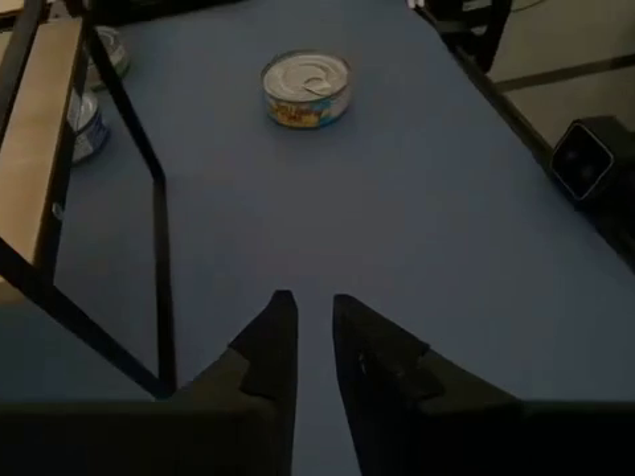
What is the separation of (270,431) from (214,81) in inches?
18.38

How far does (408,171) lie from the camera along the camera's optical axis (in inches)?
14.51

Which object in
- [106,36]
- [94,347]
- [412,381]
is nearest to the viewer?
[412,381]

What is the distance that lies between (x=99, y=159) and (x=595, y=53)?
211.5cm

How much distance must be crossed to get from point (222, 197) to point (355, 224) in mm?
114

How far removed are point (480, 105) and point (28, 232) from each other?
0.391m

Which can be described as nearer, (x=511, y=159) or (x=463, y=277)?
(x=463, y=277)

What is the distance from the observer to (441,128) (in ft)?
1.307

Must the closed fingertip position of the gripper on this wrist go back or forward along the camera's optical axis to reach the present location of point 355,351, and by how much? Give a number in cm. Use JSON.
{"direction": "back", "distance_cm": 2.5}

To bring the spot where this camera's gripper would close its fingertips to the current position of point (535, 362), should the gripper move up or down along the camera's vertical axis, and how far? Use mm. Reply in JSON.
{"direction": "down", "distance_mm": 56}

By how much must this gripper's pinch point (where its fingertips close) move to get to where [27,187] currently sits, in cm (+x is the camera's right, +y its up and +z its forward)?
(-12.0, 4.1, 5.6)

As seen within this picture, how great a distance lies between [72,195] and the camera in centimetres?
36.8

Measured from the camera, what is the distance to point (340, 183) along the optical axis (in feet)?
1.195

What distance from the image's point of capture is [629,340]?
0.276 m

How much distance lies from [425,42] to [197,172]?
0.294m

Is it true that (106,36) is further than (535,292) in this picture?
Yes

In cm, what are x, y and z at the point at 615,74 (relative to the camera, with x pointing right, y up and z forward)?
(116.2, 64.0, 177.5)

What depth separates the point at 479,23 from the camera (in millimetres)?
689

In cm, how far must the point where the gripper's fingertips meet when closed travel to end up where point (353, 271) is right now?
20.3

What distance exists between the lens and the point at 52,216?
0.529 feet

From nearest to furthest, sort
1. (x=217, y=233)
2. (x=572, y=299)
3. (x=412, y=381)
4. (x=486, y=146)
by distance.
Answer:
(x=412, y=381) < (x=572, y=299) < (x=217, y=233) < (x=486, y=146)

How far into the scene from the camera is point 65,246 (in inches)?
13.10

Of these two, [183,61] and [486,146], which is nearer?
[486,146]

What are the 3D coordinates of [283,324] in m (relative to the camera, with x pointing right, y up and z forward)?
(-0.007, -0.017, 0.085)

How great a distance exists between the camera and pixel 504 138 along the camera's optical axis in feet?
1.272

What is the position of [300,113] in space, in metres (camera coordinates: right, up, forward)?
(-0.016, 0.114, 0.391)

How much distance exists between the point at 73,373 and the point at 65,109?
17.4cm
